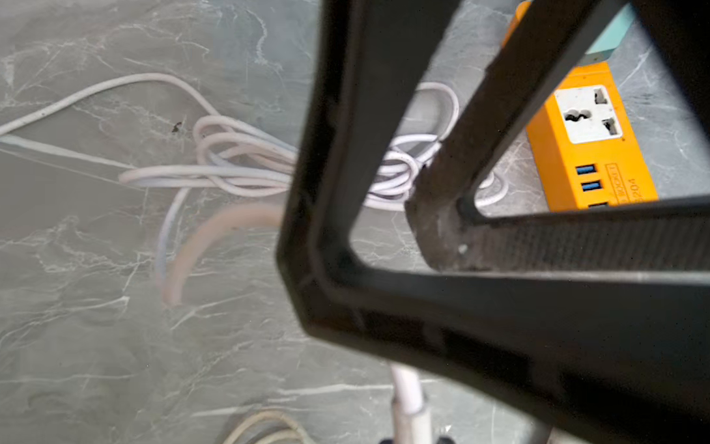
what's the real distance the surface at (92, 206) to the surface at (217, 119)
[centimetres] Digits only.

7.9

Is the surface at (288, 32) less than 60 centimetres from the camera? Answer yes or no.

yes

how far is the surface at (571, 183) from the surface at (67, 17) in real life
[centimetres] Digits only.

32.1

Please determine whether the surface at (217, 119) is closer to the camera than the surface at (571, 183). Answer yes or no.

no

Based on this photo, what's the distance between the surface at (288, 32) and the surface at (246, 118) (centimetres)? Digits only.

6.5

